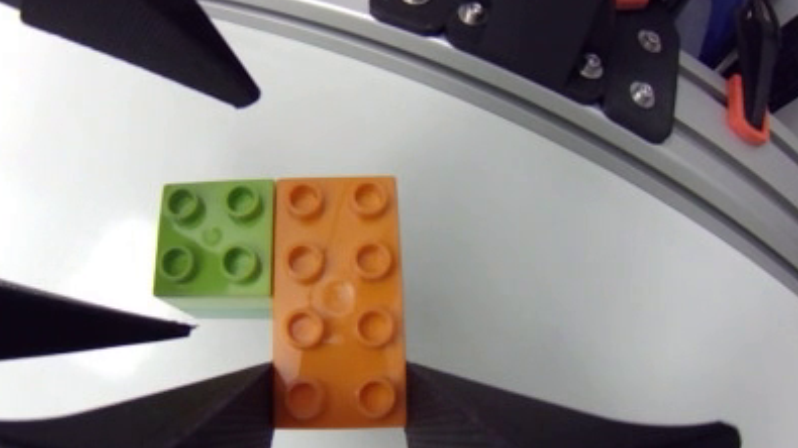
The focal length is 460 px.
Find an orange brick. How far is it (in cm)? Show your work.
Location: (338, 263)
Endpoints: (339, 178), (339, 426)
Size in pixels = 426 - 178 = 248 px
Real size ≈ 6.3 cm
Distance = focal length * real size / size in pixels = 460 * 6.3 / 248 = 11.7 cm
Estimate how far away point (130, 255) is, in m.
0.228
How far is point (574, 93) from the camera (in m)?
0.178
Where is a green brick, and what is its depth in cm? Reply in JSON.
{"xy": [217, 214], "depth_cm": 12.0}
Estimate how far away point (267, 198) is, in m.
0.120
